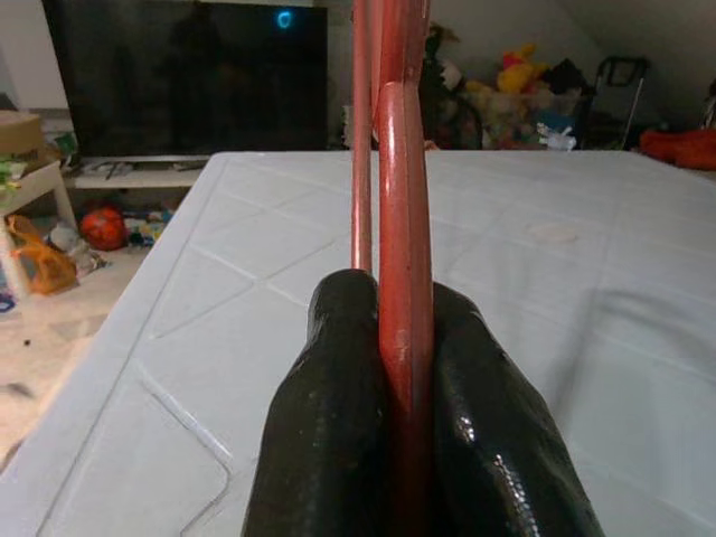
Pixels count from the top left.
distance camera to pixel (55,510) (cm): 18.1
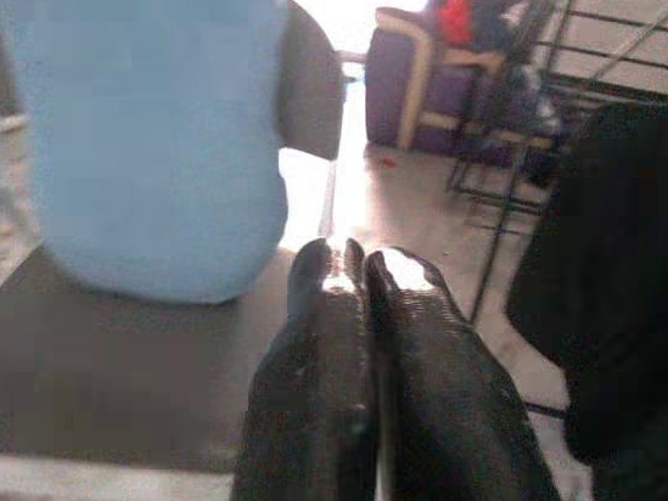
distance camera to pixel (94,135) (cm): 51.6
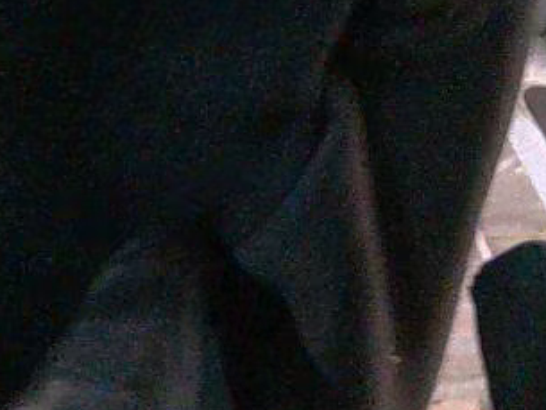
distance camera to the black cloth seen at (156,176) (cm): 9.7
